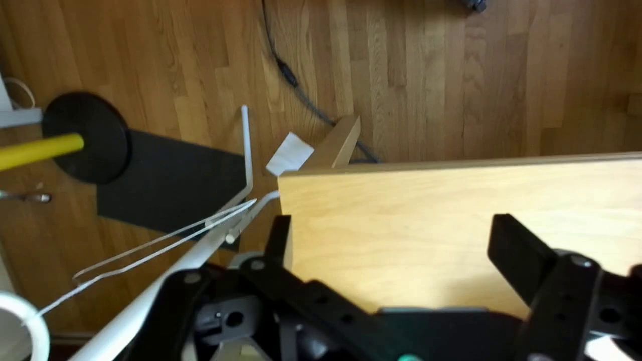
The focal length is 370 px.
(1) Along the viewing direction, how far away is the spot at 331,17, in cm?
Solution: 115.0
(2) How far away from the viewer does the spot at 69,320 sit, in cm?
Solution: 177.5
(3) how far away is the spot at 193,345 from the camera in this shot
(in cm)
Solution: 8.5
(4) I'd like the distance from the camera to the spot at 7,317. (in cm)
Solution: 174.7
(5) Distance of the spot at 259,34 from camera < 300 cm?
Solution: Yes.
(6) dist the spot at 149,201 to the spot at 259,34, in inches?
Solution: 30.6
